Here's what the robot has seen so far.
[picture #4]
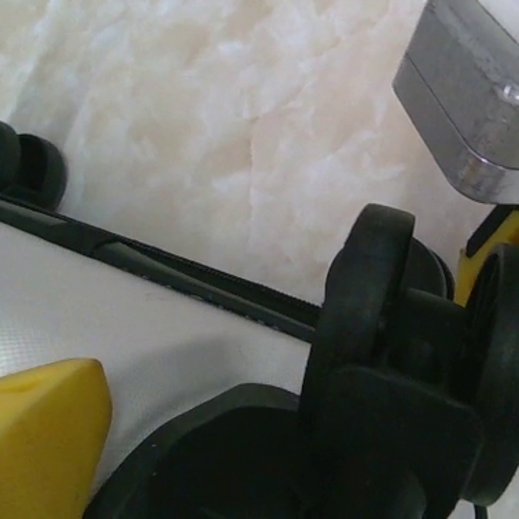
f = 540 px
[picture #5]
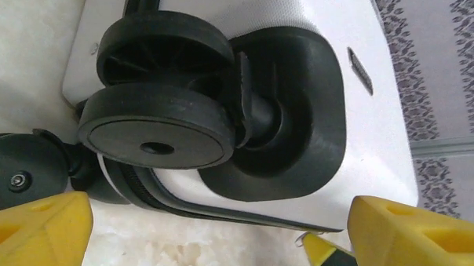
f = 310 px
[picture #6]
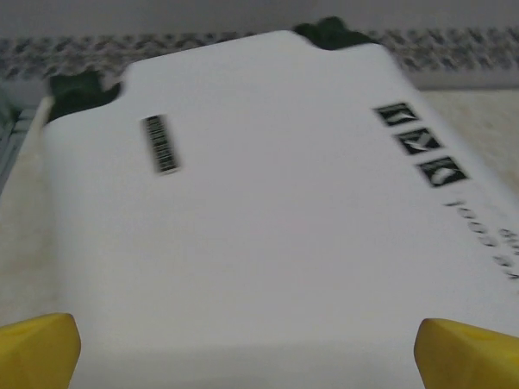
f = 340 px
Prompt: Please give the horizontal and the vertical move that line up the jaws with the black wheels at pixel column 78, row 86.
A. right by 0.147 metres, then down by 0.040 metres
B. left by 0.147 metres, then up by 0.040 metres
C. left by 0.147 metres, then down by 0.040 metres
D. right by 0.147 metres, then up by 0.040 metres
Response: B.

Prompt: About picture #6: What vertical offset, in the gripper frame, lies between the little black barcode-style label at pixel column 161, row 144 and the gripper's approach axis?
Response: Up by 0.009 metres

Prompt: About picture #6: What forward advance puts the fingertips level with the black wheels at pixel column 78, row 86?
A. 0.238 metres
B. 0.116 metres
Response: A.

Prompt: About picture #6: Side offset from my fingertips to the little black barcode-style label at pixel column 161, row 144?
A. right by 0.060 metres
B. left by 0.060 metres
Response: B.

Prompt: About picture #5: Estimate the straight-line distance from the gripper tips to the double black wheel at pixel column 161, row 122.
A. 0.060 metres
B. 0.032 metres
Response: B.

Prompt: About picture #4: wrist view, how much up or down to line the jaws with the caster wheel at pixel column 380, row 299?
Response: Up by 0.006 metres

